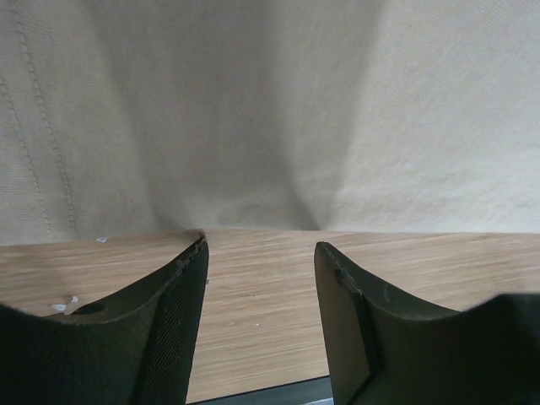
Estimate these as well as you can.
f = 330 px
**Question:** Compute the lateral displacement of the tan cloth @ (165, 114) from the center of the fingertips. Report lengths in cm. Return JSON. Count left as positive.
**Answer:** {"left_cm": 2.8}

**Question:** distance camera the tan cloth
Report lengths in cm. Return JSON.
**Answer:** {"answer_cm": 9.8}

